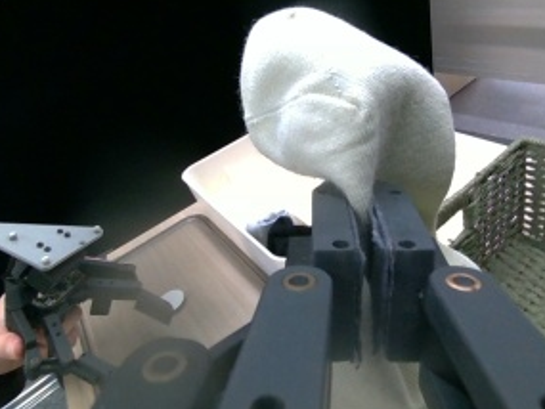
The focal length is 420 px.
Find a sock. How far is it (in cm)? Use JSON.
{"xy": [345, 111], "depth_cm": 9.5}
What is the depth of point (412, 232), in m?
0.081
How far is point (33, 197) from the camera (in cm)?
120.4
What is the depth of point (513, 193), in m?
0.398
